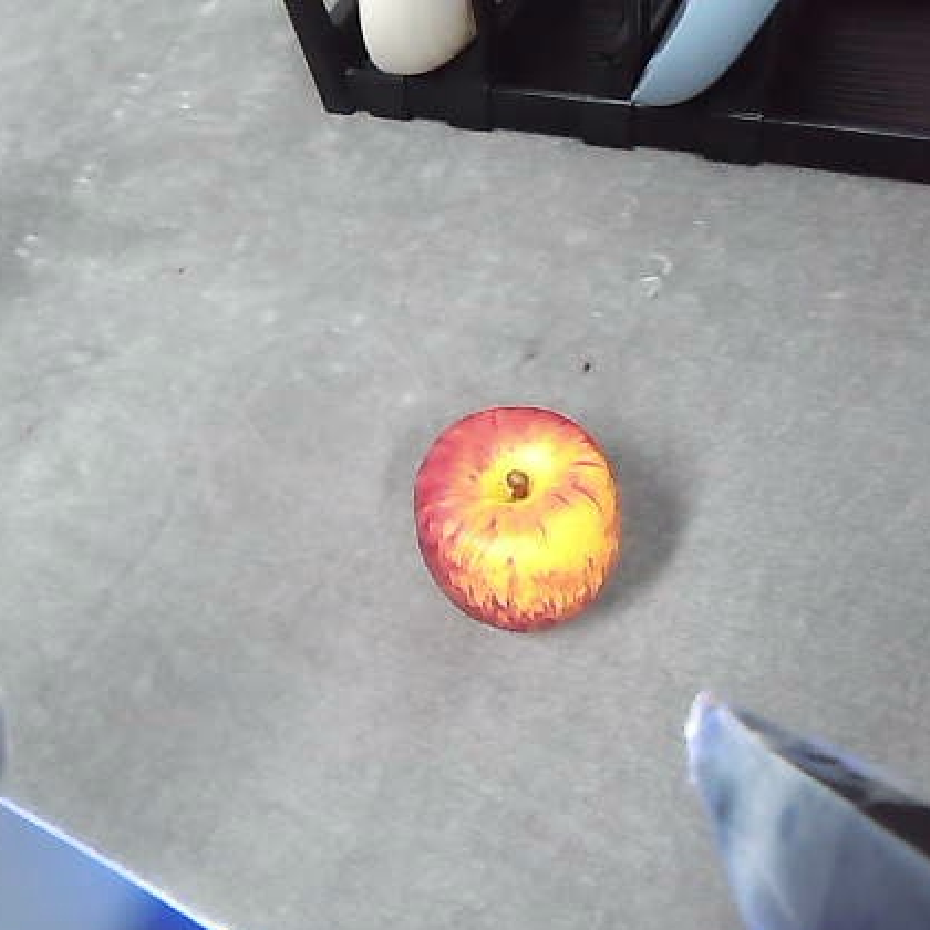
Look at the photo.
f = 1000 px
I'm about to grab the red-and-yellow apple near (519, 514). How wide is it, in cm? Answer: 6.6 centimetres
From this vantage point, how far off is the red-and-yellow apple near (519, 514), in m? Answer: 0.315 metres
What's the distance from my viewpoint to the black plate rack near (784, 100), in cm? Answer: 42.9 centimetres
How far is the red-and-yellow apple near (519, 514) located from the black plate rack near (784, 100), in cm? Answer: 25.0 centimetres
